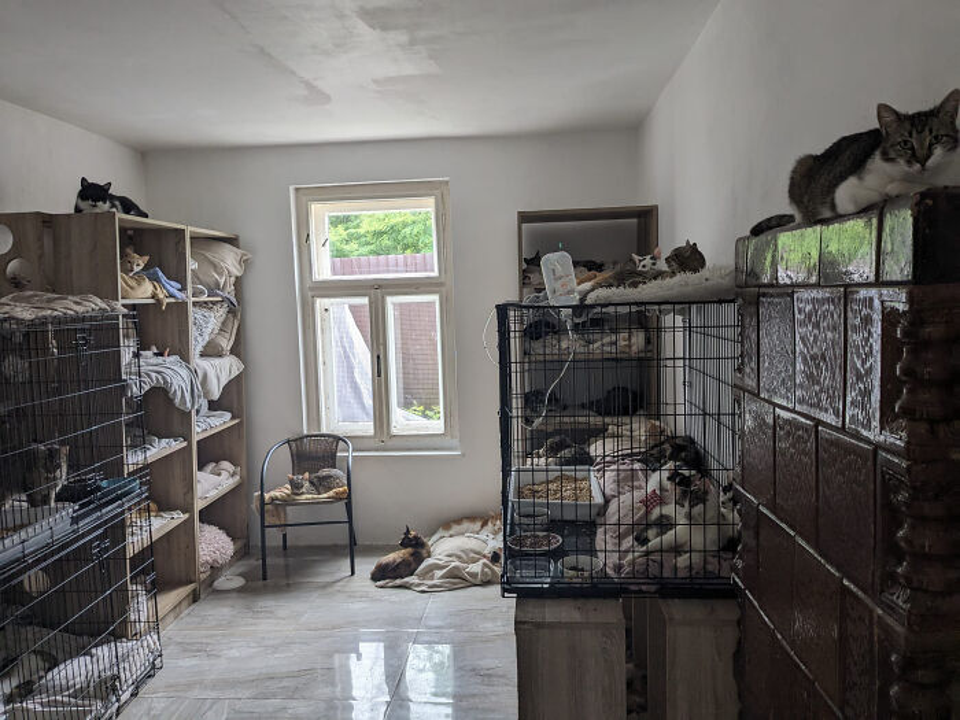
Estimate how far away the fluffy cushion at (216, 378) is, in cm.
415.6
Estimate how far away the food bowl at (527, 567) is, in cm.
186.9
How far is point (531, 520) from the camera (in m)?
2.205
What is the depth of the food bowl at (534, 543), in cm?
197.6
